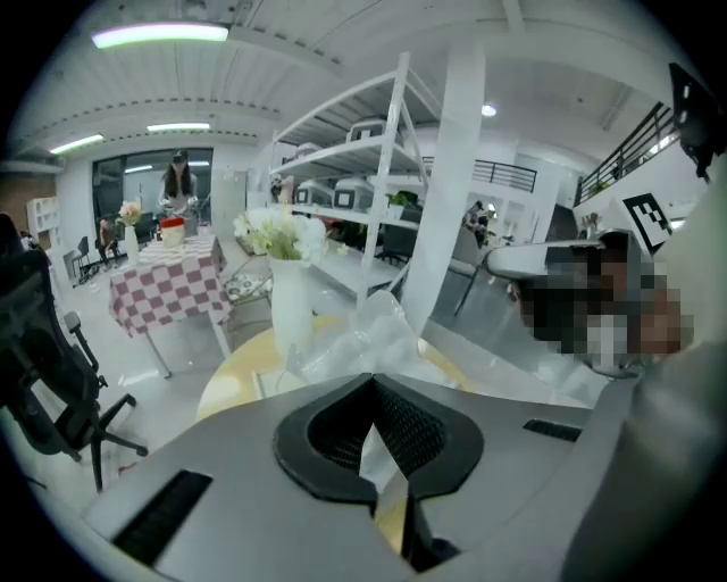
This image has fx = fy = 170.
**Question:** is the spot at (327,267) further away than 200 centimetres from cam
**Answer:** No

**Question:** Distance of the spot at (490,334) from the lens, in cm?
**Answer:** Around 137.0 centimetres

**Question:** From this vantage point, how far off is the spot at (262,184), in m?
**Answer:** Around 3.859 metres

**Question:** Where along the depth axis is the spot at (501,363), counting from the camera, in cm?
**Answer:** Around 105.3 centimetres

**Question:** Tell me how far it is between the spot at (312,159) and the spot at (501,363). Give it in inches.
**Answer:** Around 84.7 inches

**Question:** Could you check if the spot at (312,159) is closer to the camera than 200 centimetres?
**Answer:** Yes

